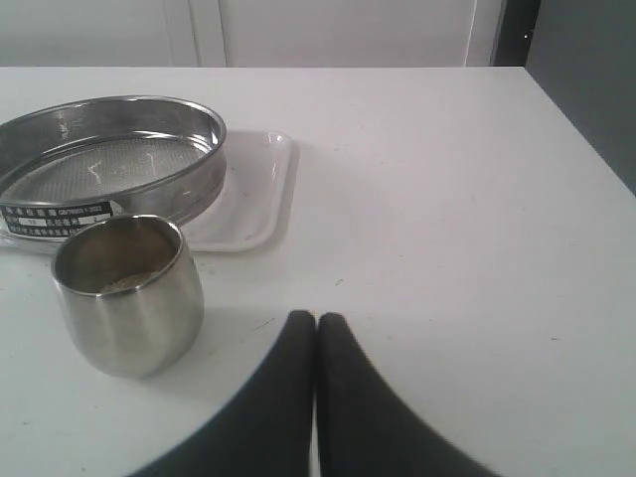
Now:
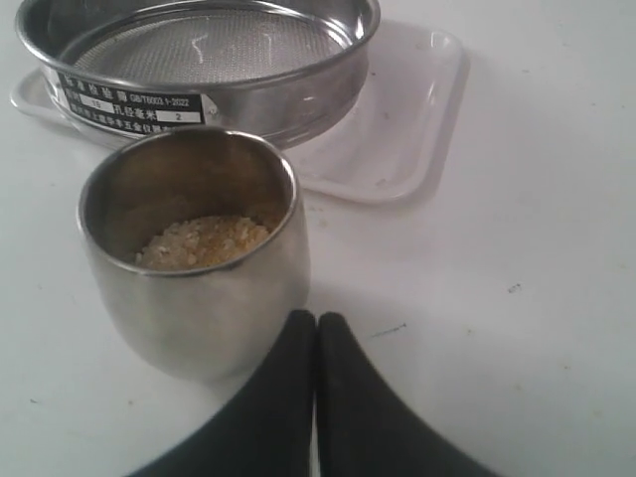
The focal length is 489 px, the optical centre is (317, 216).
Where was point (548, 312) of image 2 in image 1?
[358, 290]
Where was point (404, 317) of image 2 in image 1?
[272, 313]
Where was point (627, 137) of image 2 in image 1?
[401, 179]
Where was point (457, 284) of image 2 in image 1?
[303, 287]
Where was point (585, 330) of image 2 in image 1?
[381, 294]
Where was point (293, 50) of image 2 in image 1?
[170, 161]
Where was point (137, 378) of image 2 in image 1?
[97, 392]
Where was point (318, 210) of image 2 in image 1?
[206, 264]
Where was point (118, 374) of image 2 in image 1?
[83, 393]
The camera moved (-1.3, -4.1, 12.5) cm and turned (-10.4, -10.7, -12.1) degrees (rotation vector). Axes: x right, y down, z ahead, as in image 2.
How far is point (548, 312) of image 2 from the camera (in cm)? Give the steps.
Match in image 1: (358, 290)
Lens distortion: small
With the camera's turn undone = (358, 290) rotated by (10.4, 10.7, 12.1) degrees = (443, 219)
Parallax in x = 443 - 548 = -105 px
Pixels from centre = 443 - 317 = 126 px
Depth = (focal length · move right - pixels from centre · move ahead) / parallax = (489 · (-1.3) - 126 · 12.5) / (-105) = (-635.7 - 1575) / (-105) = -2210.7 / (-105) = 21.1 cm
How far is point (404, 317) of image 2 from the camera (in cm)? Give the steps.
Match in image 1: (272, 313)
Lens distortion: small
With the camera's turn undone = (272, 313) rotated by (10.4, 10.7, 12.1) degrees = (353, 222)
Parallax in y = 222 - 317 = -95 px
Pixels from centre = 222 - 216 = 6 px
Depth = (focal length · move down - pixels from centre · move ahead) / parallax = (489 · (-4.1) - 6 · 12.5) / (-95) = (-2004.9 - 75) / (-95) = -2079.9 / (-95) = 21.9 cm
